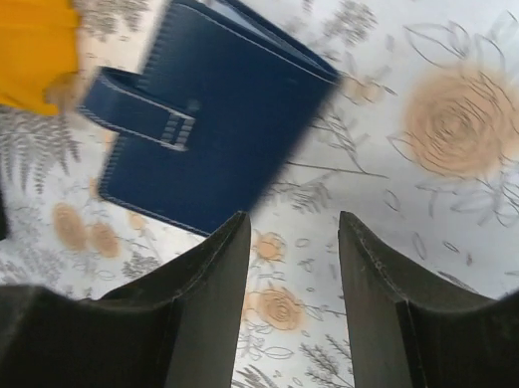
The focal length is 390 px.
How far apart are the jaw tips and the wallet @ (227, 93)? 59 mm.
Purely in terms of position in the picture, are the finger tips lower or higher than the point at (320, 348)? Higher.
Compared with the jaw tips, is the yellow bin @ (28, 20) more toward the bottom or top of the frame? Top.
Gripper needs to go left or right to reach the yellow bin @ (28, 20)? Left.
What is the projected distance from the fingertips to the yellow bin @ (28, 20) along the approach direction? 117 mm.
